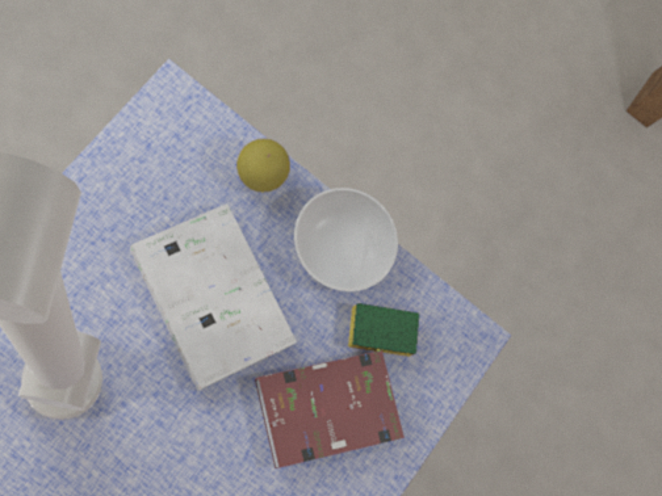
Give me the range from the camera to the sponge at <384, 330>. A rough figure will do. The sponge at <384, 330> sits about 1.3 meters away.
depth from camera for the bowl at <346, 239>
A rough figure will do. 1.4 meters from the camera.
Could you estimate how far the book at <329, 408> is from the camera? A rough figure will do. 1.3 meters or so.
